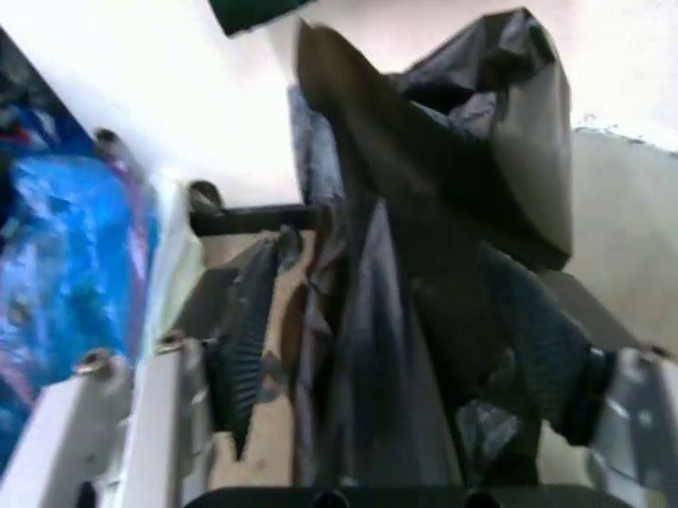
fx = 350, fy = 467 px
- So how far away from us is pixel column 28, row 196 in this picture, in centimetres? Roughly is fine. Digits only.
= 50
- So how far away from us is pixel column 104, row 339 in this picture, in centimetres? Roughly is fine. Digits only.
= 46
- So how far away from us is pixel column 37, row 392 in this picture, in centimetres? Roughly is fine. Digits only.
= 45
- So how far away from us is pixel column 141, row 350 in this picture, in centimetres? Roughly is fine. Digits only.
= 49
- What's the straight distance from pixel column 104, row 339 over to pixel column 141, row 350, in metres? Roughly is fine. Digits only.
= 0.05
